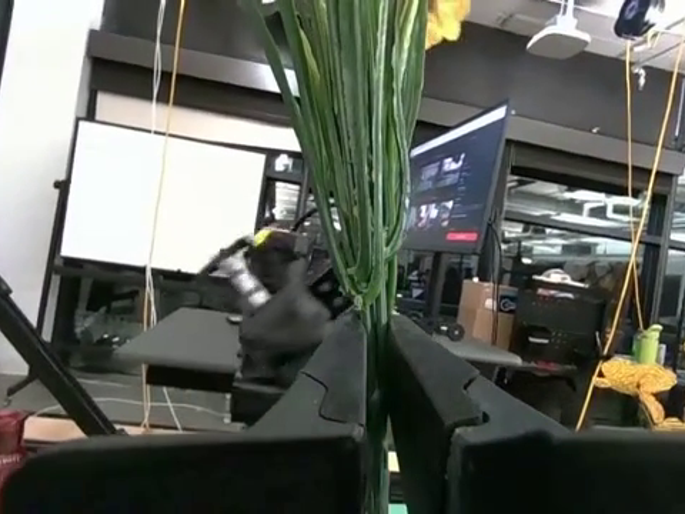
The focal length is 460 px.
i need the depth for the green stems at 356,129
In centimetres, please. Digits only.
9
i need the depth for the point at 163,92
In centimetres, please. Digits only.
307
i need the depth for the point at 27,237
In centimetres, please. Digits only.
275
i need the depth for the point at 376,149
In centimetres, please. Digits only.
9
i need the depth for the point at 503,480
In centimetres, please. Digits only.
5
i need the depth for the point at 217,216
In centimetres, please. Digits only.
293
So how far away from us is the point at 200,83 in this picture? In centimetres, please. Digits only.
313
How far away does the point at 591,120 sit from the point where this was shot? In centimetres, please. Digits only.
354
